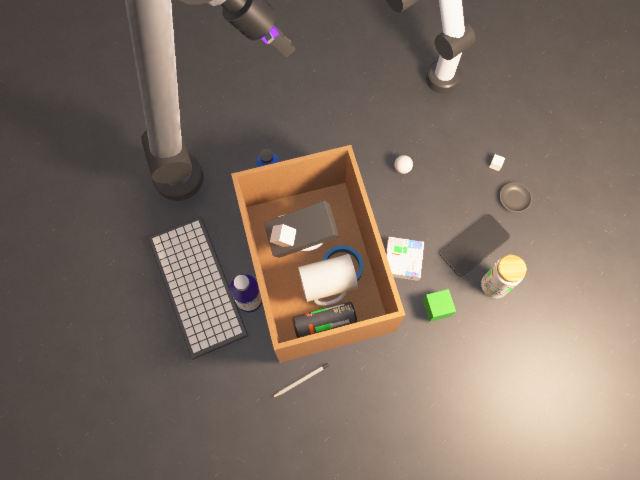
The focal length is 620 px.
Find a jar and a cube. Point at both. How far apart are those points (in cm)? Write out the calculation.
Jar: at (503, 276), depth ~ 124.6 cm
Cube: at (439, 305), depth ~ 131.7 cm
Offset across the image ~ 13.3 cm
Depth offset = 131.7 - 124.6 = 7.1 cm
Straight-line distance = sqrt(offset across the image**2 + depth offset**2) = sqrt(13.3**2 + 7.1**2) = 15.1 cm
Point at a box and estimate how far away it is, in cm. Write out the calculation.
Pixel: (405, 257)
Edges: (401, 277), (406, 239)
Apparent size = sqrt((406 - 401)**2 + (277 - 239)**2) = 38 px
Physical size ~ 8.8 cm
Depth = focal length * physical size / apparent size = 620 * 8.8 / 38 = 143.6 cm
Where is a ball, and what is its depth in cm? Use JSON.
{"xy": [403, 164], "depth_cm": 143.8}
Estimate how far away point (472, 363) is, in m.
1.327
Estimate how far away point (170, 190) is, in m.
1.424
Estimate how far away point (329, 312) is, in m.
1.309
